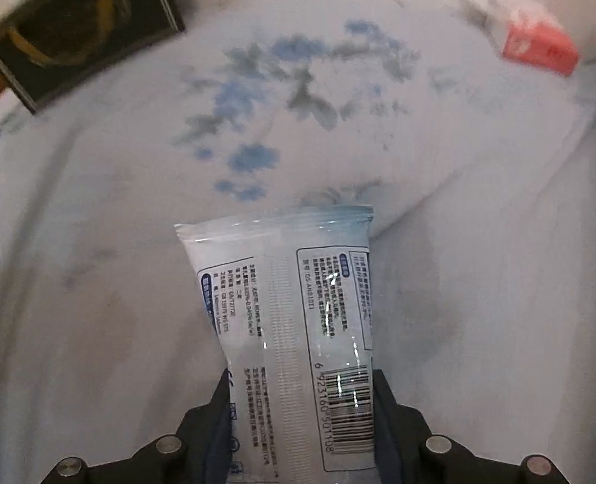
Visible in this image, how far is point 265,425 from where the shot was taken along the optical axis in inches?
3.44

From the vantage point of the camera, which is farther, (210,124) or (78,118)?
(78,118)

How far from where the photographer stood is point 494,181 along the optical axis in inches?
9.99

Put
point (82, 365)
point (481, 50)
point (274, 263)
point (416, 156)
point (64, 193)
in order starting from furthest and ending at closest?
point (481, 50)
point (64, 193)
point (416, 156)
point (82, 365)
point (274, 263)

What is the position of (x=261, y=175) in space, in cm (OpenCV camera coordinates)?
(-2.9, -5.4, 27.7)

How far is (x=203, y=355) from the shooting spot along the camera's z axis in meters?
0.215

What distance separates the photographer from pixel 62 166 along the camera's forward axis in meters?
0.329

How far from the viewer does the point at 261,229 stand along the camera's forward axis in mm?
109

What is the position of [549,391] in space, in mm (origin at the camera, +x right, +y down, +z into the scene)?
(172, 96, 174)

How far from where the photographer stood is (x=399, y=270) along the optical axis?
22.7 centimetres

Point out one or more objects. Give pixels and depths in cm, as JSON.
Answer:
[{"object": "red box", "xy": [535, 45], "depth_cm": 31.2}]

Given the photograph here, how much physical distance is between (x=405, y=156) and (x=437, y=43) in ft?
0.704

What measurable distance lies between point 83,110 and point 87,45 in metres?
0.106

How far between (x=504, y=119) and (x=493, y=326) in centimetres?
21.2

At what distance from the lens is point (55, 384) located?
21.4 cm

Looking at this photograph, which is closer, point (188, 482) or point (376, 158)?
point (188, 482)

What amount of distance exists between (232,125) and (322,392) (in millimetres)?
276

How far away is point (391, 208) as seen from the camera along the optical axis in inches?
9.87
